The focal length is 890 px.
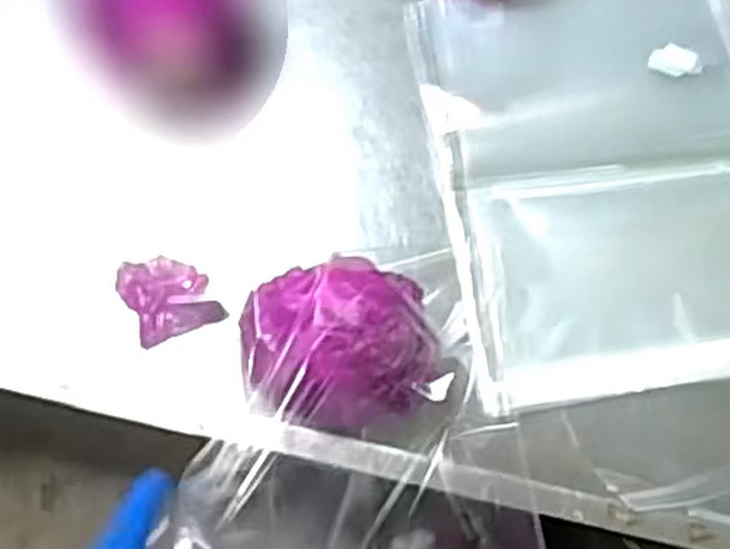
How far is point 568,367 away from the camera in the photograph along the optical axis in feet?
2.086

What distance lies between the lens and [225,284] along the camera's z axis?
0.641 metres

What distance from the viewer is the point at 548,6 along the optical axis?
70.6 centimetres

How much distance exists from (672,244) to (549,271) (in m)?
0.094

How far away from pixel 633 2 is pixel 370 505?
0.443 m

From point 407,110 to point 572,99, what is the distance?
0.420ft

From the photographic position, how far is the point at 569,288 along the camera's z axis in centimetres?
65.7

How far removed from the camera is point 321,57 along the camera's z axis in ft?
2.318

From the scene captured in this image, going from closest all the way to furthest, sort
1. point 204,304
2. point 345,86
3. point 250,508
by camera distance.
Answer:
point 250,508 < point 204,304 < point 345,86

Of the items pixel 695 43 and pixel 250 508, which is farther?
pixel 695 43

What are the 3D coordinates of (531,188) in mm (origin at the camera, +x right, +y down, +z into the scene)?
(125, -65, 664)

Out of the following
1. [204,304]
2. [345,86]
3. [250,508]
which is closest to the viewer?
[250,508]

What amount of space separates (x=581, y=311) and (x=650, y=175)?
0.118 m

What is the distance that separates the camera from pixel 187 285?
2.121ft

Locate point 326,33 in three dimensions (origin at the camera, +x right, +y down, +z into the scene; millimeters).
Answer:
(-30, -193, 704)

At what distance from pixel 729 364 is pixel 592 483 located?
0.430 feet

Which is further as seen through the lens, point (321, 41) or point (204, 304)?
point (321, 41)

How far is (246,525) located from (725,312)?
367mm

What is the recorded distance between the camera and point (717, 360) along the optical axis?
63.2 centimetres

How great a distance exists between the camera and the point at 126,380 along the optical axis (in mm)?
627

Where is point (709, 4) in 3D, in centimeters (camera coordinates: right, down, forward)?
(27.6, -21.6, 69.3)

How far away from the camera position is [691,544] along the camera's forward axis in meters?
0.574

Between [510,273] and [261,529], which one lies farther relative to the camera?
[510,273]
